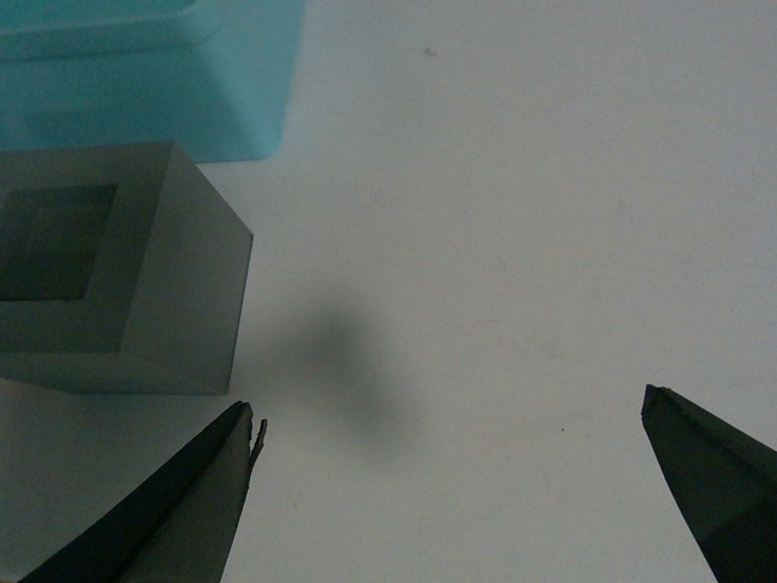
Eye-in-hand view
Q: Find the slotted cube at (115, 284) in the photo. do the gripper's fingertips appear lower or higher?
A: Lower.
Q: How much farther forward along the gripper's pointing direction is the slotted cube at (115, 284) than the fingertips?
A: Approximately 8.0 centimeters.
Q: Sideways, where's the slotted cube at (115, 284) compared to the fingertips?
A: Left by 10.9 centimeters.
